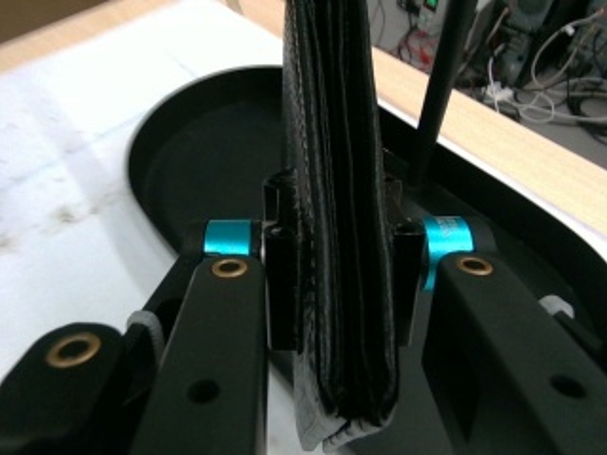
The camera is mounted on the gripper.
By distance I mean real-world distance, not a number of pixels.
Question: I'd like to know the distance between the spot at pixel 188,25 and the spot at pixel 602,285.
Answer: Approx. 15.0 inches

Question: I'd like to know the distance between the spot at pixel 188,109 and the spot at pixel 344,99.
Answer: Approx. 9.1 inches

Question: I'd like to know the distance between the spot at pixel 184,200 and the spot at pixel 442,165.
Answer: Approx. 6.2 inches

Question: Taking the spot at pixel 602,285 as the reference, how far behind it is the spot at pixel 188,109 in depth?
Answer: Approx. 3.7 inches

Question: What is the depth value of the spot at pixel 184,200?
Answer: Approx. 10.1 inches

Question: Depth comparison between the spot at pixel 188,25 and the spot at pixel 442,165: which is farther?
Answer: The spot at pixel 188,25

